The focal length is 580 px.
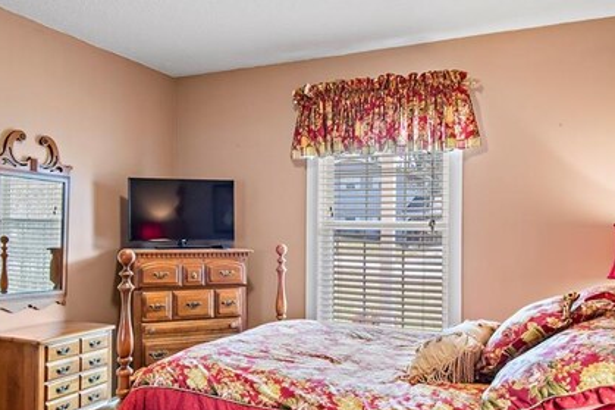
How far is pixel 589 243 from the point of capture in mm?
3673

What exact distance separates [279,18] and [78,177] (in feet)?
5.56

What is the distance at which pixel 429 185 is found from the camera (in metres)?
4.13

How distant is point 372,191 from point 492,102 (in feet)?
3.24

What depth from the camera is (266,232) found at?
453cm

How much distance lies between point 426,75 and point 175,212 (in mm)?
1999

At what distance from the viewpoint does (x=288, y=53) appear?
4.30 m

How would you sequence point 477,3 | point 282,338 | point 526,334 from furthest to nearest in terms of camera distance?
point 477,3 > point 282,338 > point 526,334

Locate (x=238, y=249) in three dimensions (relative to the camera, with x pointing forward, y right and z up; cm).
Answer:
(442, -54, -34)

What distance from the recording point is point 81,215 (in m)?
3.87

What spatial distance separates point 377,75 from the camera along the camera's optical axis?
4.23m

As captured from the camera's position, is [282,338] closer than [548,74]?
Yes

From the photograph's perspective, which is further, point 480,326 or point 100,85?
point 100,85

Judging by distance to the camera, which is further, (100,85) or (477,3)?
(100,85)

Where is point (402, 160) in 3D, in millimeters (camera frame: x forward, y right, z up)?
(4192, 666, 306)

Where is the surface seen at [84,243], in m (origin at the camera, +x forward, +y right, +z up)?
(3.89, -1.56, -0.26)

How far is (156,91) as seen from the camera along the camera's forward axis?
4697mm

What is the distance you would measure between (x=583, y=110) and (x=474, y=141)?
638 millimetres

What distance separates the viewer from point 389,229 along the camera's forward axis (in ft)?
13.8

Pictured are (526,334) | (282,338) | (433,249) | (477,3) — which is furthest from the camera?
(433,249)

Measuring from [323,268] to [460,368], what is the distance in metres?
2.28

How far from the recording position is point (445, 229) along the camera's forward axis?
13.3ft

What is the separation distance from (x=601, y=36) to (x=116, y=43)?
310 centimetres
